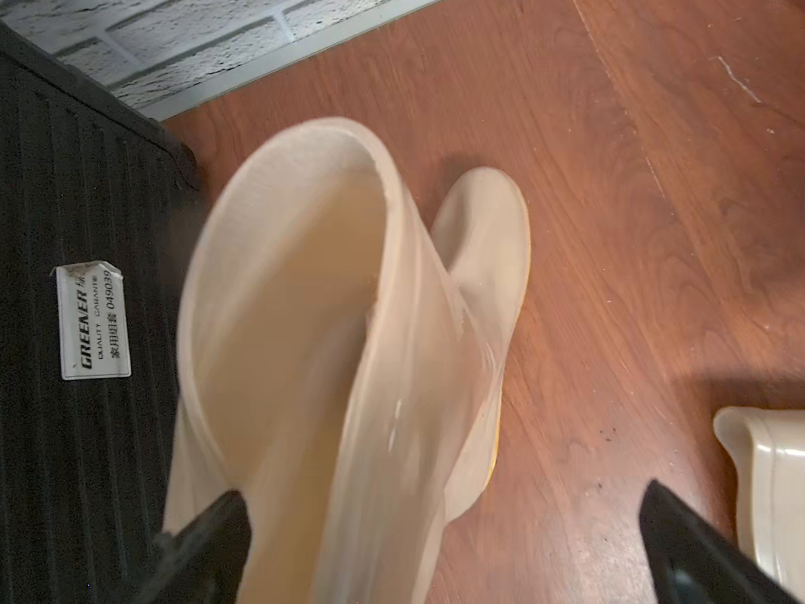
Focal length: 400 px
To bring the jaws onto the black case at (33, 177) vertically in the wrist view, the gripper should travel 3.3 cm up.
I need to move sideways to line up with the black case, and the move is 22.6 cm left.
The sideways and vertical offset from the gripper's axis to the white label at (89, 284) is 20.8 cm left and 2.3 cm down.
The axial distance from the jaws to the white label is 14.3 cm.
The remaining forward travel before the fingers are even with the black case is 15.5 cm.
